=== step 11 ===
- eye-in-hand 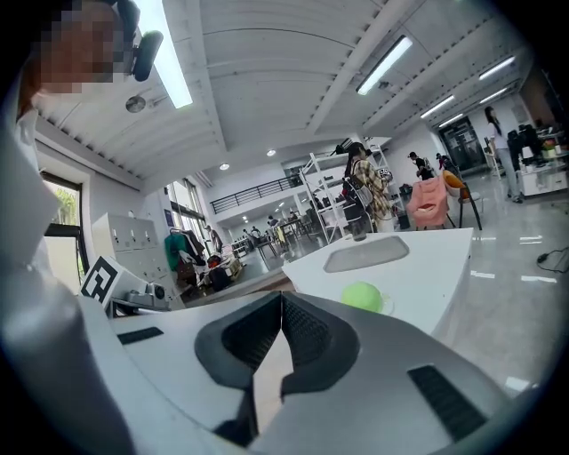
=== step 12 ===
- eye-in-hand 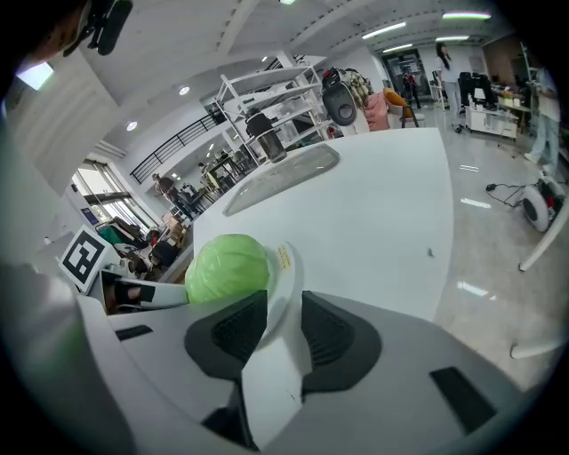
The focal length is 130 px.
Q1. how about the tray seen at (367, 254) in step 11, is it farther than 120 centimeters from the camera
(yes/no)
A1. No.

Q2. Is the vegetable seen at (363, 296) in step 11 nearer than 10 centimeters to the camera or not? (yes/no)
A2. No.

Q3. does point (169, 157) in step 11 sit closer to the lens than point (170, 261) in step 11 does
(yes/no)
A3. Yes.

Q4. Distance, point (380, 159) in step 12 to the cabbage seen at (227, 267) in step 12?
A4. About 30 centimeters.

